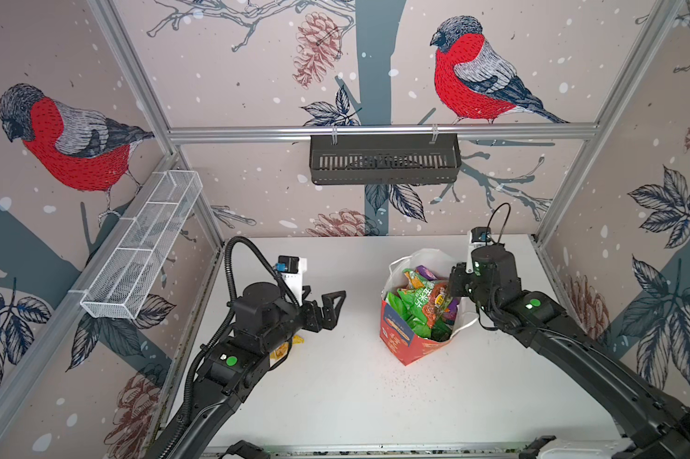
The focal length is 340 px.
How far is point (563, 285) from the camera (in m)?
1.143
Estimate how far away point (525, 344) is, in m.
0.536
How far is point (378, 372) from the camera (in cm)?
90.6
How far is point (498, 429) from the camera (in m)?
0.829
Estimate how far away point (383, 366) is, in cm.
92.9
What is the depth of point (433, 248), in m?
0.784
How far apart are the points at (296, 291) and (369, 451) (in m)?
0.458
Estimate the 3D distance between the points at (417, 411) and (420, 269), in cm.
35.7
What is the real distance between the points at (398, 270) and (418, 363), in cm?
29.7
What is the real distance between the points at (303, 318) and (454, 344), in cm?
52.0
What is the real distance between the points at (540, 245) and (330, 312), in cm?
98.3
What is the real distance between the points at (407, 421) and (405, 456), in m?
0.078
